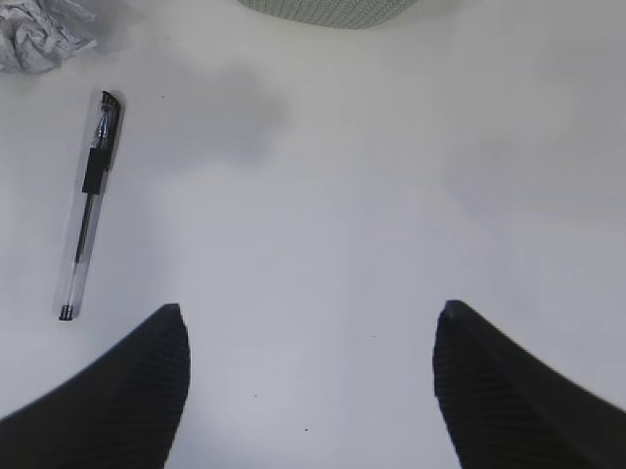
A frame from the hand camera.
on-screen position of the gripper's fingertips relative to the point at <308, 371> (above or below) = Above.
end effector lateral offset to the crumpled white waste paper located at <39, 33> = Left: 15.5 cm.
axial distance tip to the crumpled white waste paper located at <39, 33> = 20.8 cm.
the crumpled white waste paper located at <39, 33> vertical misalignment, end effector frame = Up: 5.3 cm.
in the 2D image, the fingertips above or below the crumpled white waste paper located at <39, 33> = Below.
